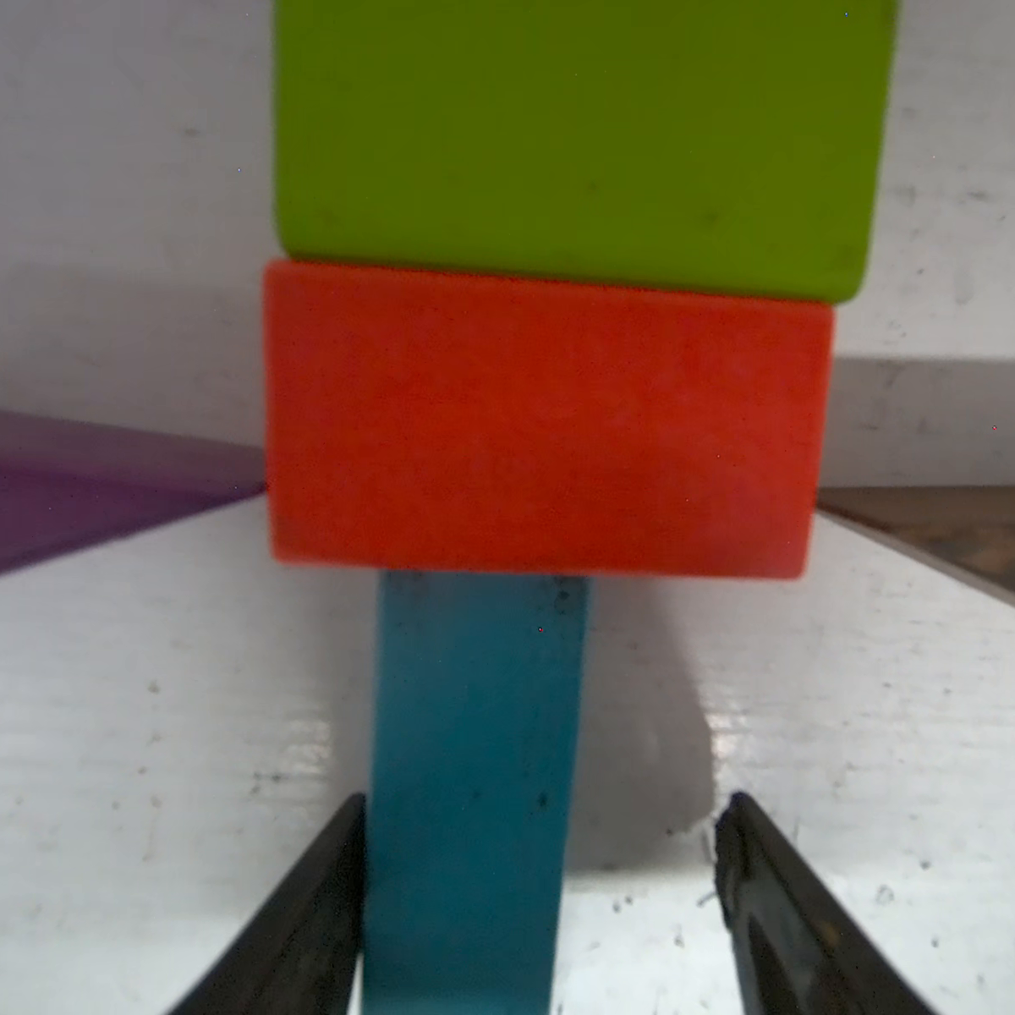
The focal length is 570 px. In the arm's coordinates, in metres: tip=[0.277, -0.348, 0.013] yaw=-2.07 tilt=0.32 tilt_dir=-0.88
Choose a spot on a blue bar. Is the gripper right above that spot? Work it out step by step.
Blue bar: pixel (472, 746)
Spot straight below the gripper: (547, 818)
Offset right in the image ≈ -0.012 m
Offset up in the image ≈ 0.020 m
Image right, in the arm's axes = (cos(yaw), sin(yaw)) = (cos(-2.07), sin(-2.07)) = (-0.479, -0.878)
Image up, in the arm's axes = (-sin(yaw), cos(yaw)) = (0.878, -0.479)
Move = offset right * image right + offset up * image up = -0.012 * (-0.479, -0.878) + 0.020 * (0.878, -0.479) = (0.023, 0.001) m
New position = tip + move = (0.277, -0.348) + (0.023, 0.001) = (0.300, -0.347) m
Distance to move = sqrt(0.023^2 + 0.001^2) = 0.023 m
Lined up (within 0.02 m)? 0.023 >= 0.02, so no
